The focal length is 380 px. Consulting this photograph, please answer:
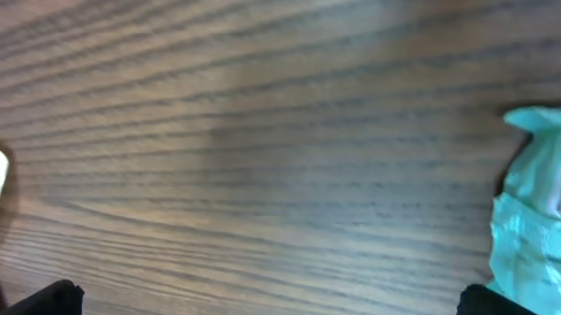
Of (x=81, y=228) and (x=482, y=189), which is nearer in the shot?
(x=482, y=189)

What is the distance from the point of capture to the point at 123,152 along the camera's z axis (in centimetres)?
16.4

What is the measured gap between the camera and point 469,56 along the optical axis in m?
0.11

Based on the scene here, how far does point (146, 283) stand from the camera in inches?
7.94

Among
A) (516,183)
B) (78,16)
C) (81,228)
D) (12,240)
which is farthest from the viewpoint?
(12,240)

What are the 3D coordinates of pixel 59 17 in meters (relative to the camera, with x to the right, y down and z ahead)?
(-0.085, -0.054, 0.144)

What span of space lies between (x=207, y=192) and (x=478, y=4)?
11.7cm

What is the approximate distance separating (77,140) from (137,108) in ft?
0.14

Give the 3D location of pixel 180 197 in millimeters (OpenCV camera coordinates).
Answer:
(-45, 18, 166)

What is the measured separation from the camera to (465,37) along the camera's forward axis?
106 mm

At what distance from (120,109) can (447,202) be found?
132mm

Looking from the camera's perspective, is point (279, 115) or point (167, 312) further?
point (167, 312)

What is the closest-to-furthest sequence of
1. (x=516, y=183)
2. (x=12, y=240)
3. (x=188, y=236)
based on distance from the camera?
(x=516, y=183)
(x=188, y=236)
(x=12, y=240)

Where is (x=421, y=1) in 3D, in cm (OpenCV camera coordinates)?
(3.9, -4.4, 10.5)

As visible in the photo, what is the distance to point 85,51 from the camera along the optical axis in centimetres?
14.7

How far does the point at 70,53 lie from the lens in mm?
150

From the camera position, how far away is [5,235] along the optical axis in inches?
8.80

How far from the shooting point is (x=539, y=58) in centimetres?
10.2

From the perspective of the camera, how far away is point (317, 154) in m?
0.14

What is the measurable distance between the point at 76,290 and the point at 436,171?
0.367 feet

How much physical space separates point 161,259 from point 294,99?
0.372 ft

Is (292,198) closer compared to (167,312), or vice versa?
(292,198)
